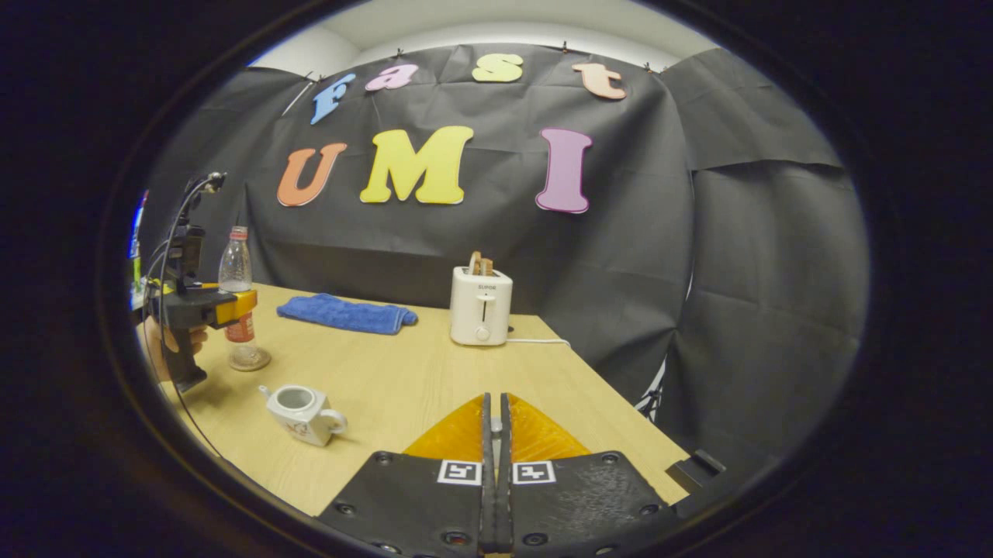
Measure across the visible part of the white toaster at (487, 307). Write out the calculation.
Physical size ≈ 12.5 cm
Opposite edges: (449, 304), (509, 309)
Apparent size = sqrt((509 - 449)^2 + (309 - 304)^2) = 60 px
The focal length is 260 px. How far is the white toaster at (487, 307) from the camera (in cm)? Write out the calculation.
Distance from the camera = focal length * physical size / apparent size = 260 * 12.5 / 60 = 54.2 cm
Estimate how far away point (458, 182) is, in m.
0.649
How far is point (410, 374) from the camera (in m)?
0.383
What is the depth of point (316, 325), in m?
0.499
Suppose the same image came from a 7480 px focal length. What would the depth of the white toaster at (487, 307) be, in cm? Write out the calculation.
Distance from the camera = focal length * physical size / apparent size = 7480 * 12.5 / 60 = 1558.3 cm
